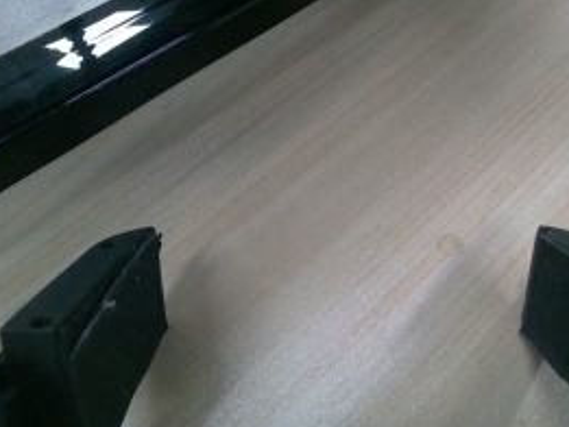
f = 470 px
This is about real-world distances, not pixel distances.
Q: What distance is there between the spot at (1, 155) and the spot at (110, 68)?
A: Just about 3.4 cm.
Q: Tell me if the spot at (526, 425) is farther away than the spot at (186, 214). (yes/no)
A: No.
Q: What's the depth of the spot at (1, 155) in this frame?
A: Maybe 11.4 cm.
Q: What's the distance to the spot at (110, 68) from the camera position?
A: Roughly 12.5 cm from the viewpoint.
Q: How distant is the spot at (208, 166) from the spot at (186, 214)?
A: roughly 1.5 cm
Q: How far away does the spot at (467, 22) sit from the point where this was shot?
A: Close to 14.9 cm.
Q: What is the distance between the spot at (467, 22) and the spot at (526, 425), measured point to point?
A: It's about 11.8 cm.
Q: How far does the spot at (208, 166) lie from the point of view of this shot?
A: The camera is 12.2 cm from the spot at (208, 166).
